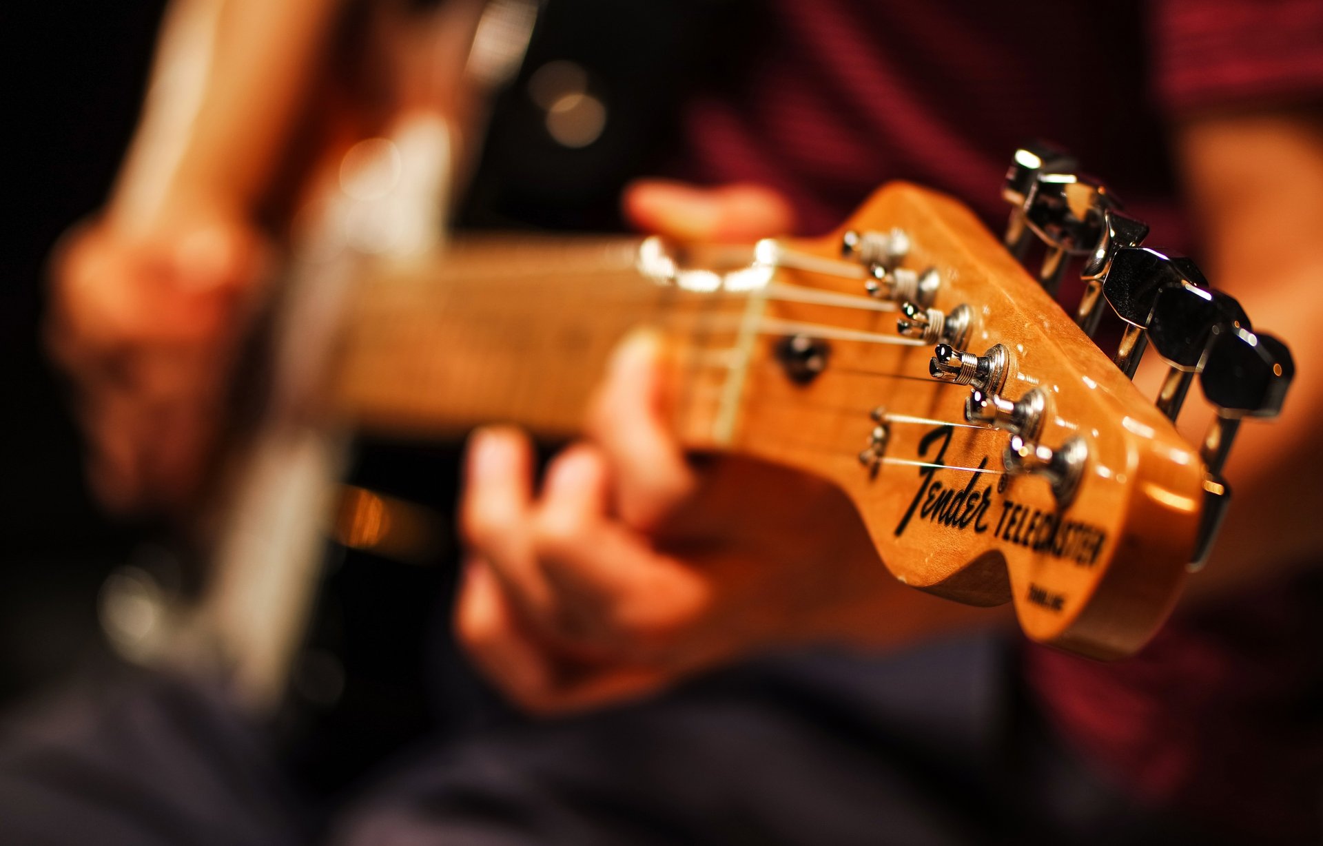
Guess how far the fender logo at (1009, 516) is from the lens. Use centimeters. about 29.8 cm
